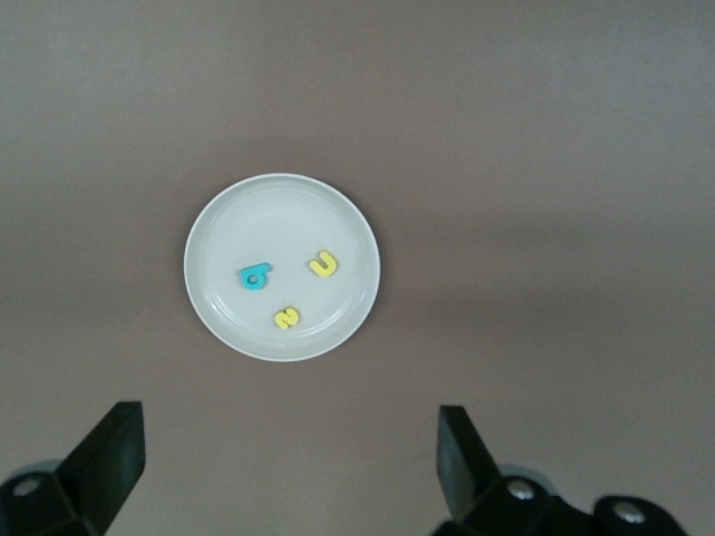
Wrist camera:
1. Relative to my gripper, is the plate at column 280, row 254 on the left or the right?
left
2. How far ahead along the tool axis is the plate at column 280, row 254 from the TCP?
about 36.6 cm
